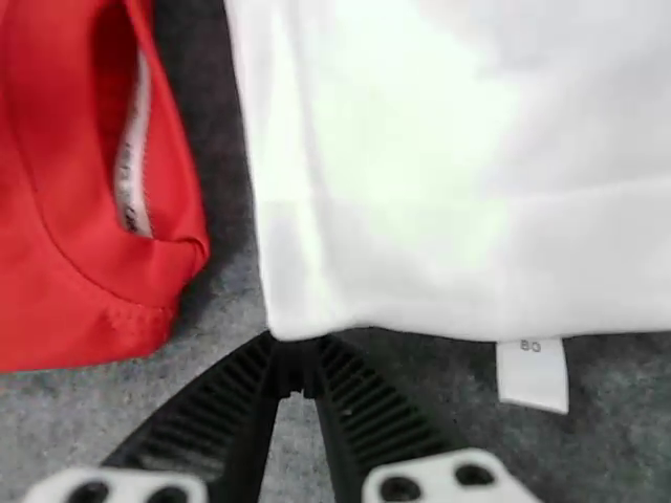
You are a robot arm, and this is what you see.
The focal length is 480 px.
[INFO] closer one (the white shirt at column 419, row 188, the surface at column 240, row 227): white shirt at column 419, row 188
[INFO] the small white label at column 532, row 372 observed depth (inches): 4.8
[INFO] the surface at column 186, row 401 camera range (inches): 3.7
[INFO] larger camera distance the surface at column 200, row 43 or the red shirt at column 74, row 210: surface at column 200, row 43
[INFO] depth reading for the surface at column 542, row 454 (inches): 5.0
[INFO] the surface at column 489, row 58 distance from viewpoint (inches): 5.0
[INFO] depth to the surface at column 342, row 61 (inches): 5.3
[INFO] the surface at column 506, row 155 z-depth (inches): 4.8
